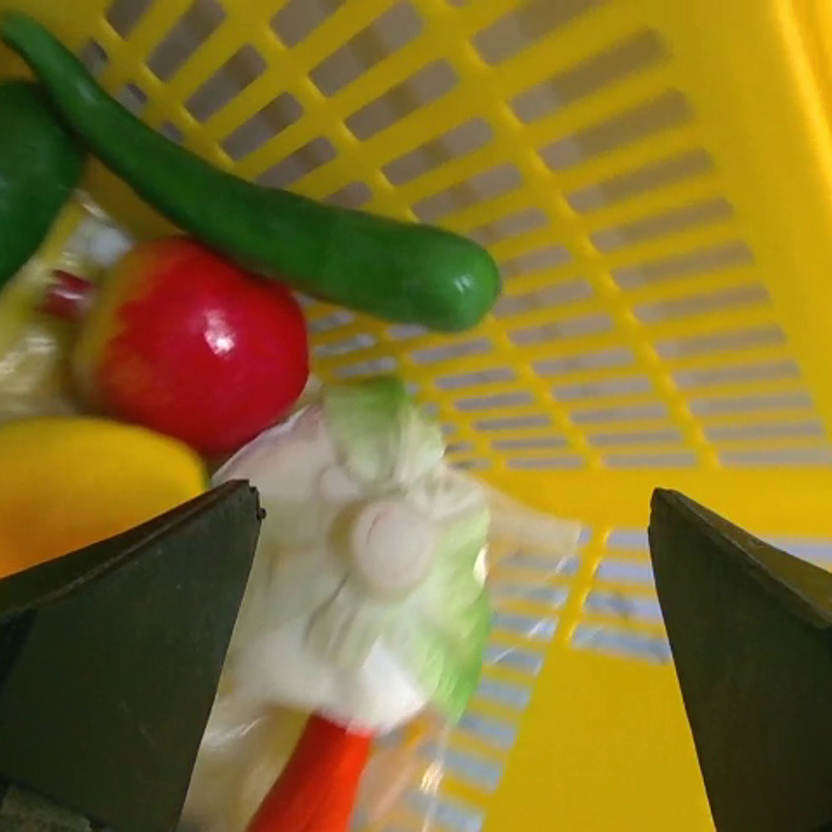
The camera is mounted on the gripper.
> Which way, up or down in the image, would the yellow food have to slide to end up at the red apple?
up
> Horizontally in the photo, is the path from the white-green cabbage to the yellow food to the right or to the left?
left
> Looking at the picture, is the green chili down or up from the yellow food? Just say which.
up
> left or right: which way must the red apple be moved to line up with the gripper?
right
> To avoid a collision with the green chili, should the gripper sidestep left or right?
right
